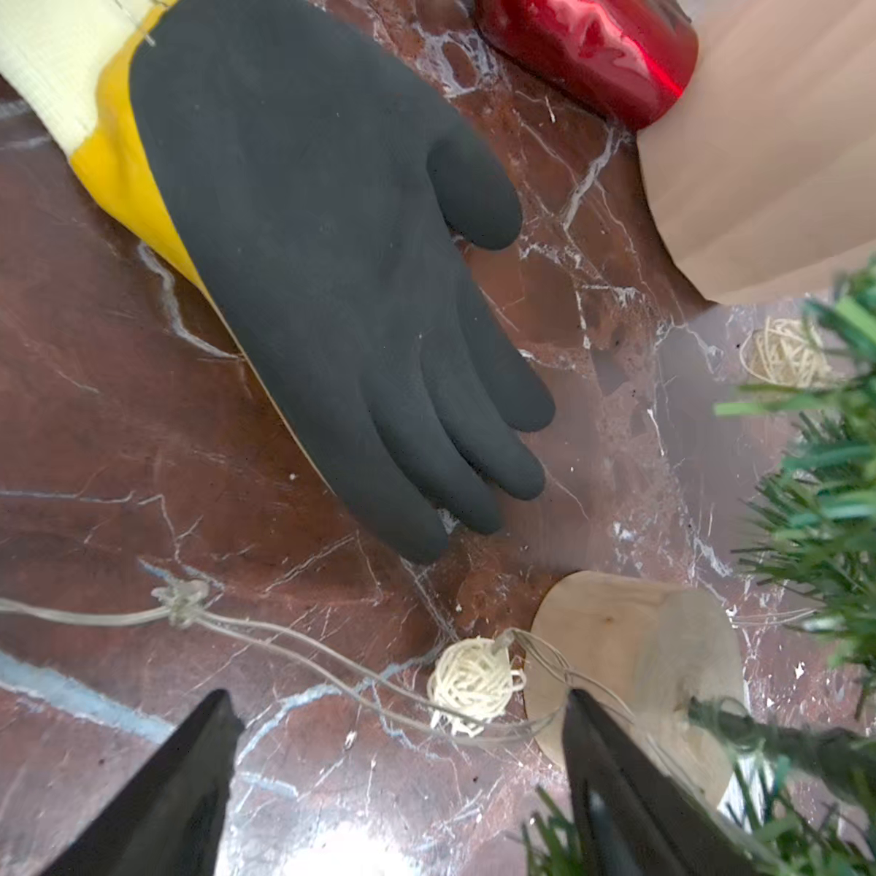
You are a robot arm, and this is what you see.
**Looking at the fingertips, which is closer: the red bottle or the glove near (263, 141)?**
The glove.

